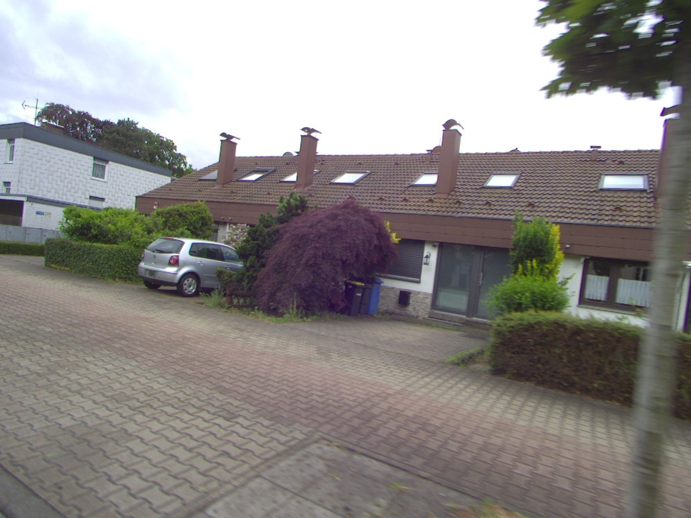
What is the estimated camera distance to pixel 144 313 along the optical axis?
26.4 ft

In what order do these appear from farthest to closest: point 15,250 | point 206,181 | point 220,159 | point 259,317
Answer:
point 206,181 > point 220,159 > point 15,250 > point 259,317

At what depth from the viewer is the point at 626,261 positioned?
10651mm

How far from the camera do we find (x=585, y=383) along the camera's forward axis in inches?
228

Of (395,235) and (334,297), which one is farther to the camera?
(395,235)

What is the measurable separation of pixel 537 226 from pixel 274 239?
21.2ft

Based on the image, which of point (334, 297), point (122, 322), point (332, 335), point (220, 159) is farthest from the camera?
point (220, 159)

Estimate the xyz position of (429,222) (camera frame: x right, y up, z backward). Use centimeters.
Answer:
(251, 105, -1282)

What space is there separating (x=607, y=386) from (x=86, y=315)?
8139mm

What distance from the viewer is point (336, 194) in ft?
53.0

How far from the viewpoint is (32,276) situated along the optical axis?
11258 millimetres

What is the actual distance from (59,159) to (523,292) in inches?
1266

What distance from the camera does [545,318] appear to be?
20.3 feet

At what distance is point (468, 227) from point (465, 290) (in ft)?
5.89

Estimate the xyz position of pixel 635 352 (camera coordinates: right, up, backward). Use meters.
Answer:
(3.78, -1.18, -5.62)

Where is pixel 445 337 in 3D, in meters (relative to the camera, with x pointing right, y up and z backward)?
(2.33, -1.75, -9.89)

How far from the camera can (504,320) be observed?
6607 mm

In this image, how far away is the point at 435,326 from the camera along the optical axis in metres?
12.0

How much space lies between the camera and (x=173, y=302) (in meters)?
9.68

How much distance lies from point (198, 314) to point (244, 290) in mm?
2492

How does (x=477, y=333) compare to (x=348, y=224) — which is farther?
(x=477, y=333)

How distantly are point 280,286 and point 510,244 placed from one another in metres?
6.35

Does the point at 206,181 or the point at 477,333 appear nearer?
the point at 477,333
